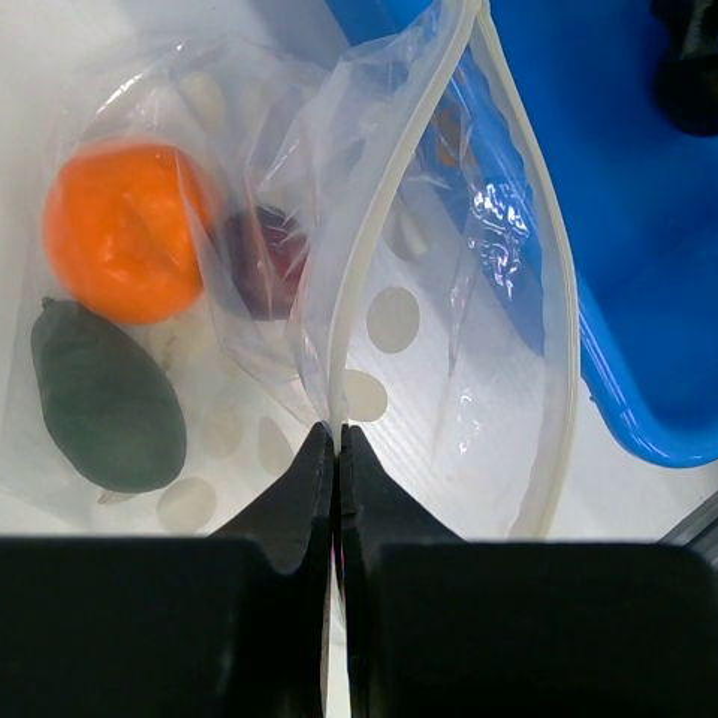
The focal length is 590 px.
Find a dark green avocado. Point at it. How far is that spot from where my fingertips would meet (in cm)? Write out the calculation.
Where the fingertips would meet: at (341, 440), depth ≈ 14.9 cm
Dark green avocado: at (109, 400), depth ≈ 29.2 cm
Ahead = object depth - fingertip depth = 29.2 - 14.9 = 14.3 cm
Right of the fingertips ≈ -11.8 cm
Down from the fingertips ≈ -0.1 cm
Total distance = √(ahead² + right² + down²) = √(14.3² + (-11.8)² + (-0.1)²) = 18.5 cm
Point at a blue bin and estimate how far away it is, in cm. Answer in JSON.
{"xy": [697, 240], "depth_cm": 36.5}
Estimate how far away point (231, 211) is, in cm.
30.4
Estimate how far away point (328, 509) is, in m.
0.093
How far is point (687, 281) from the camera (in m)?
0.336
